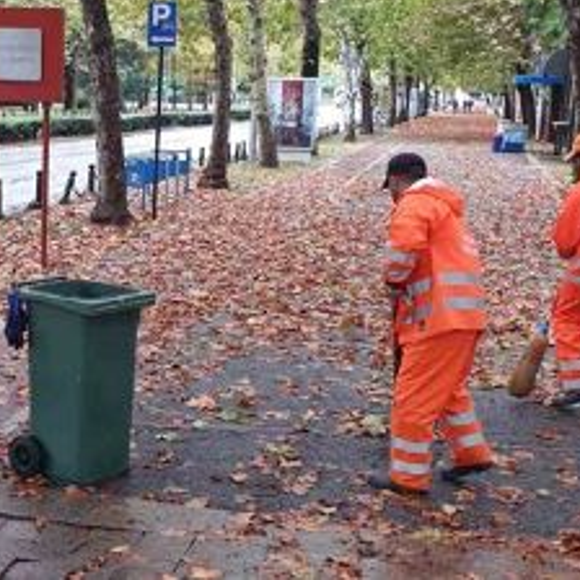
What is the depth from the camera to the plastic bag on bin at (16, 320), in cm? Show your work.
Opposite edges: (18, 286), (13, 348)
True span across the view ≈ 30.8 cm
Span in the image = √((18 − 13)² + (348 − 286)²) = 62 px
Focal length ≈ 1270 px
Distance from the camera = focal length × true span ÷ span in the image = 1270 × 30.8 ÷ 62 = 630.9 cm
